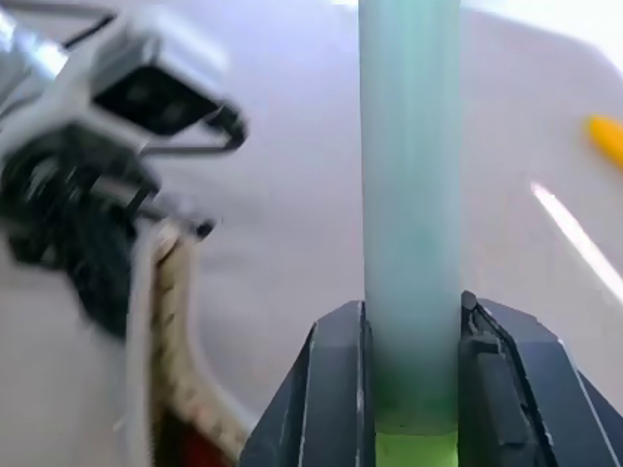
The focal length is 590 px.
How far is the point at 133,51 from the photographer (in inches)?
9.09

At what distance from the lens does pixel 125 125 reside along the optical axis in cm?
25.5

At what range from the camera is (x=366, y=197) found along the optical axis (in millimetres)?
89

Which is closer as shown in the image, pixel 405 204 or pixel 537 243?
pixel 405 204

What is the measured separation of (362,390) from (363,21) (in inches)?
2.12

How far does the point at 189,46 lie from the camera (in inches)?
9.45

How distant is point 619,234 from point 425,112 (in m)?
0.496

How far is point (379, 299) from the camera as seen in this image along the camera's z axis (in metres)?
0.087

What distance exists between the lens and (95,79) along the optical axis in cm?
24.1

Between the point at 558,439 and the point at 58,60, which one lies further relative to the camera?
the point at 58,60

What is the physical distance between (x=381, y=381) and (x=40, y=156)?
22.4 cm

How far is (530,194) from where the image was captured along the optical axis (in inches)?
19.82

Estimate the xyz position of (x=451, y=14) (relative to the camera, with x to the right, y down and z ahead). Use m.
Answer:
(0.021, -0.032, 0.086)

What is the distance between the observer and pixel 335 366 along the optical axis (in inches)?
2.95

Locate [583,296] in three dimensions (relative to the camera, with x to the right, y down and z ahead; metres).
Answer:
(0.209, 0.048, 0.431)

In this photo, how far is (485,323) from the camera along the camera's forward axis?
0.284 ft

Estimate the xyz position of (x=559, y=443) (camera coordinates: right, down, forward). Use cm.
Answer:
(2.6, 2.2, 5.9)

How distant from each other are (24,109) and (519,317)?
258mm

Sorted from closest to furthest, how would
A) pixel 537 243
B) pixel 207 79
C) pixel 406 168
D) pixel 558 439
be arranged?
pixel 558 439 → pixel 406 168 → pixel 207 79 → pixel 537 243

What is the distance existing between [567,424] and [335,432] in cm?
2.5

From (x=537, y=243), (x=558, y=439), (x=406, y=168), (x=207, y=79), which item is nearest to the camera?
(x=558, y=439)

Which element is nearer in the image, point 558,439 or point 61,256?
point 558,439

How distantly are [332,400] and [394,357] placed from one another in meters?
0.021
